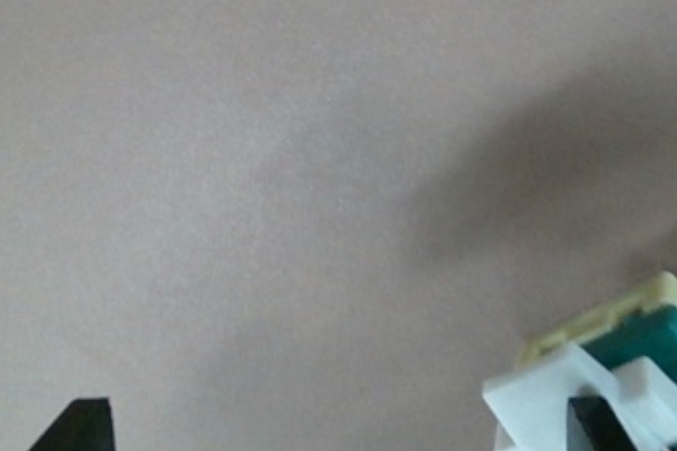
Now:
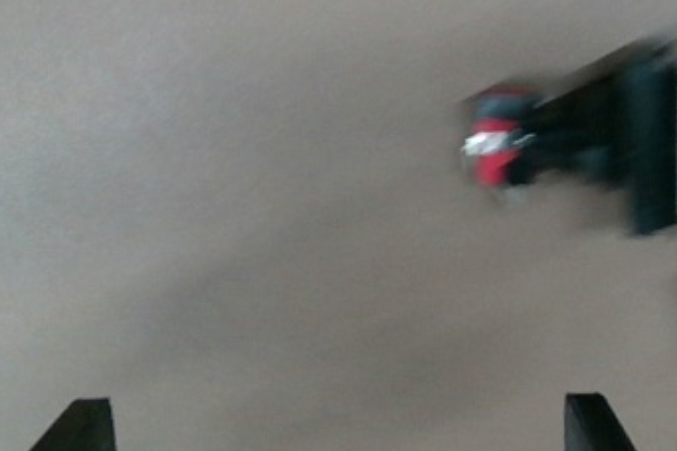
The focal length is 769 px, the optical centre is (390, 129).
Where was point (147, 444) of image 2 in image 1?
[378, 97]
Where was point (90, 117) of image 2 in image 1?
out of view
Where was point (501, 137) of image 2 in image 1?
out of view
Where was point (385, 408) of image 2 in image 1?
out of view
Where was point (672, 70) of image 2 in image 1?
out of view
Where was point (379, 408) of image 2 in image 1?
out of view
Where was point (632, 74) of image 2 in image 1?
out of view
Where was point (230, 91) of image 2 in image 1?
out of view
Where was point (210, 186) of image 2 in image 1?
out of view
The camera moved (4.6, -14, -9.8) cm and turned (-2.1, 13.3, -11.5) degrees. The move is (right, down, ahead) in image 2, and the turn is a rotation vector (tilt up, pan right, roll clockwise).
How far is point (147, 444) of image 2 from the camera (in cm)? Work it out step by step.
Match in image 1: (378, 97)
Lens distortion: small
Without the rotation = (378, 97) rotated by (2.1, -13.3, 11.5) degrees = (206, 47)
Parallax in y = 47 - 444 = -397 px
Pixels from centre = 47 - 129 = -82 px
Depth = (focal length · move down - pixels from centre · move ahead) / parallax = (769 · (-14) - (-82) · (-9.8)) / (-397) = (-10766 - 803.6) / (-397) = -11569.6 / (-397) = 29.1 cm
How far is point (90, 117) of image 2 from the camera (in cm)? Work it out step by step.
Match in image 1: out of view, so can't triangulate
Estimated depth ≈ 26.2 cm
